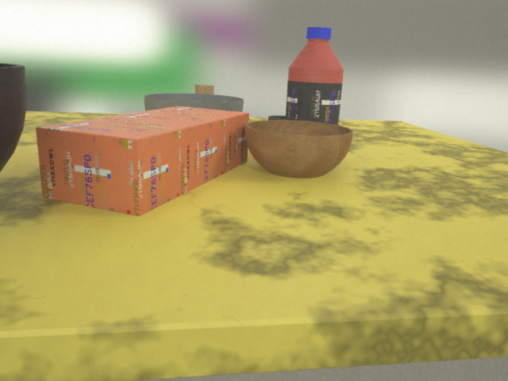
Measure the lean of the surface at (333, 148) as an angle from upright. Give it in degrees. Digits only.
8
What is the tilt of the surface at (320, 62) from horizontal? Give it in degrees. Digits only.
55
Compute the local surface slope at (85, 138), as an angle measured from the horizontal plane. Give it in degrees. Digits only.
89
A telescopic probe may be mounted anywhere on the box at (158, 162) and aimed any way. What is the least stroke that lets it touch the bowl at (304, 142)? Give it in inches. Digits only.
0.2
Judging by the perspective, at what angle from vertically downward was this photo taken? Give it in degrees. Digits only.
74
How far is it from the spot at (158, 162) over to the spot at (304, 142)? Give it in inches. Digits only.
5.9
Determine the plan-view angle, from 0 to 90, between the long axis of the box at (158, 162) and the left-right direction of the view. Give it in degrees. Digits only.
69
